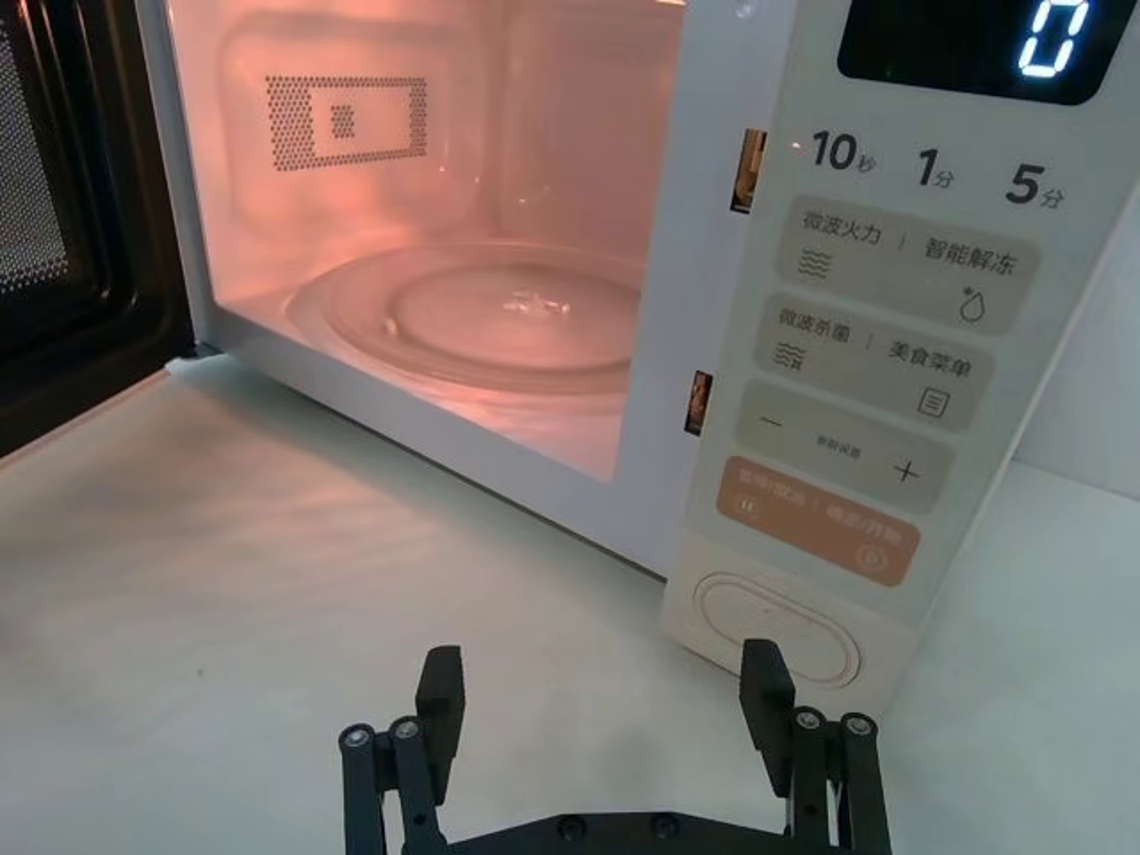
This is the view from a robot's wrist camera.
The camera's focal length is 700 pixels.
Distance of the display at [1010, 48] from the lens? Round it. 14 cm
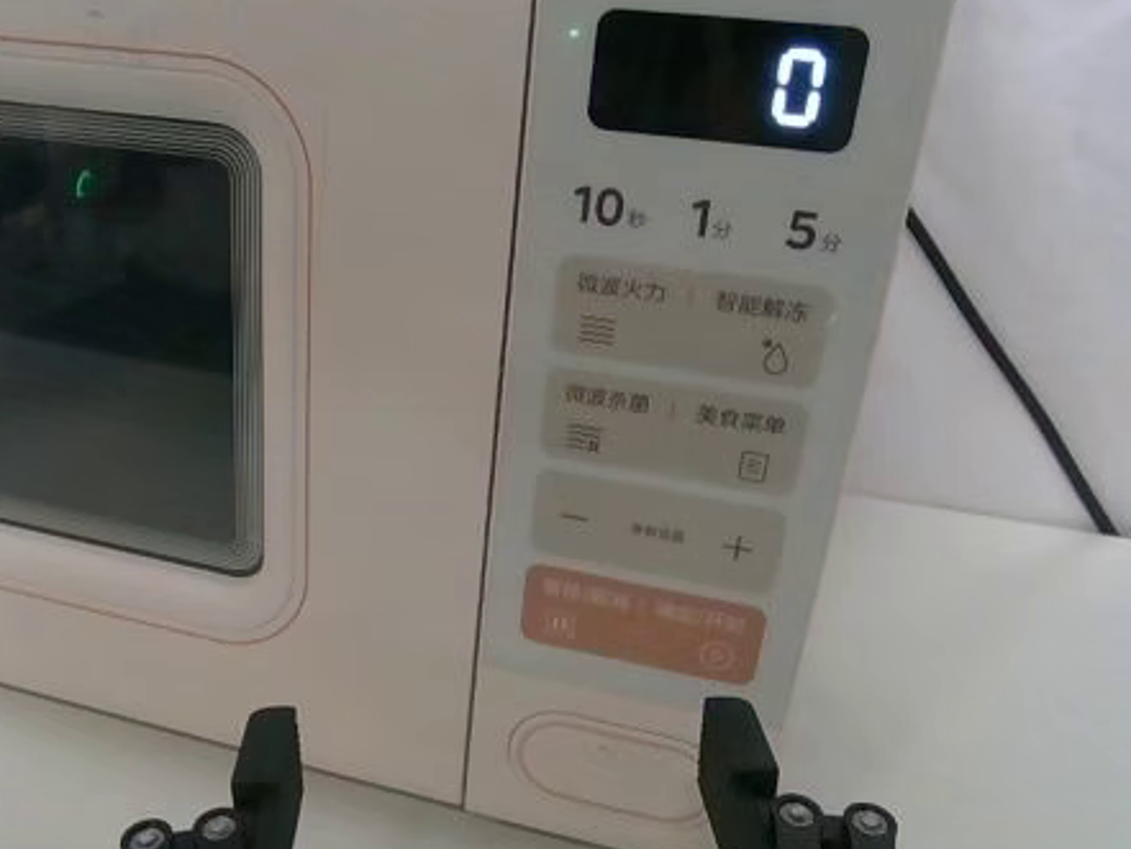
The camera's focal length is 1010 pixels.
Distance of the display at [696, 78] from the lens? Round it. 19 cm
